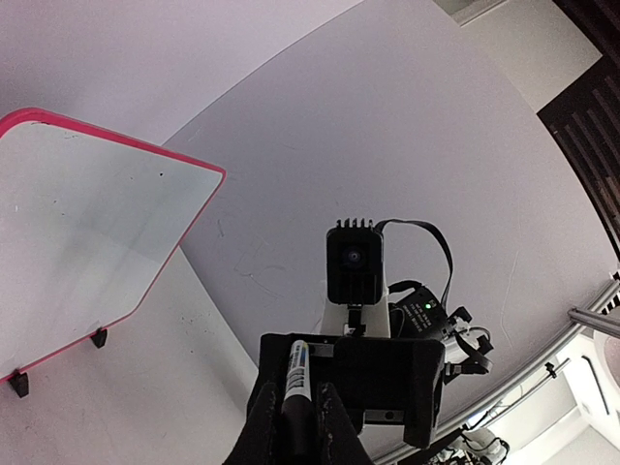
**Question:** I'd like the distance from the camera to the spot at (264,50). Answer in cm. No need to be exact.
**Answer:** ~80 cm

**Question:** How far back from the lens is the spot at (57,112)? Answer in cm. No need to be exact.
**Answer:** ~52 cm

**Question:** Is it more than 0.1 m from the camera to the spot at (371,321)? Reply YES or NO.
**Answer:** YES

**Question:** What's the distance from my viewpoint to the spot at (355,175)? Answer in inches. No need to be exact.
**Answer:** ~31 in

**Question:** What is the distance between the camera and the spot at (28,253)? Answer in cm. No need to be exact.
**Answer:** ~18 cm

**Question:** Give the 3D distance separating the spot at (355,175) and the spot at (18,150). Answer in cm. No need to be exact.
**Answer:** ~71 cm

